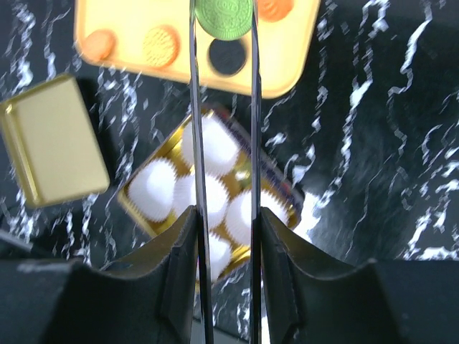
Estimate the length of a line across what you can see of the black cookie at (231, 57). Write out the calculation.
True span ≈ 4.5 cm
Edges: (209, 57), (246, 57)
Apparent span = 246 − 209 = 37 px
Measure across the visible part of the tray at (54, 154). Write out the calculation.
True span ≈ 18.0 cm
Edges: (32, 88), (70, 200)
Apparent span = √((70 − 32)² + (200 − 88)²) = 118 px
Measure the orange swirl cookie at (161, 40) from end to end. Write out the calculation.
True span ≈ 4.9 cm
Edges: (161, 26), (161, 67)
Apparent span = 67 − 26 = 41 px
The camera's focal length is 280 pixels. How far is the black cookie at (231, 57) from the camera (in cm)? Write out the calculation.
Depth = focal length × true span / apparent span = 280 × 4.5 / 37 = 34.1 cm
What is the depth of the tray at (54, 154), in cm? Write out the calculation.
Depth = focal length × true span / apparent span = 280 × 18.0 / 118 = 42.7 cm
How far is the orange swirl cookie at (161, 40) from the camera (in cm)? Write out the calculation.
Depth = focal length × true span / apparent span = 280 × 4.9 / 41 = 33.5 cm
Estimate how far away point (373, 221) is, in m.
0.32
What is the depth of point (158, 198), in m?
0.37
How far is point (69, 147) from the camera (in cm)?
43.0
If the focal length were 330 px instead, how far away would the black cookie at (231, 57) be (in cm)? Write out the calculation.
Depth = focal length × true span / apparent span = 330 × 4.5 / 37 = 40.1 cm
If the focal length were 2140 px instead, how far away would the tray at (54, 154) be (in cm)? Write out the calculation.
Depth = focal length × true span / apparent span = 2140 × 18.0 / 118 = 326.4 cm
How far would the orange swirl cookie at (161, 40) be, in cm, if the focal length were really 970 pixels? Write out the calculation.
Depth = focal length × true span / apparent span = 970 × 4.9 / 41 = 115.9 cm
